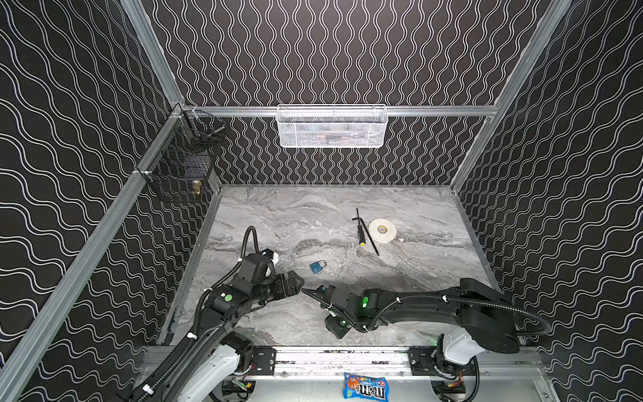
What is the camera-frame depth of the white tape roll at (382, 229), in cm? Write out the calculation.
Real span: about 11.8 cm
Edge pixels: (372, 219), (392, 239)
Span in pixels = sqrt((392 - 372)^2 + (239 - 219)^2) = 28 px
Focal length: about 250 px
Depth = focal length * real span / span in pixels = 250 * 11.8 / 28 = 105.4 cm
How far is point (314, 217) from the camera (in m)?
1.105
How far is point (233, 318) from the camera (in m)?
0.533
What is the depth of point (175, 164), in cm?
93.4
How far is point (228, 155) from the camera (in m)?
1.128
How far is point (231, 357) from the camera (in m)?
0.614
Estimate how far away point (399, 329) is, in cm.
82.6
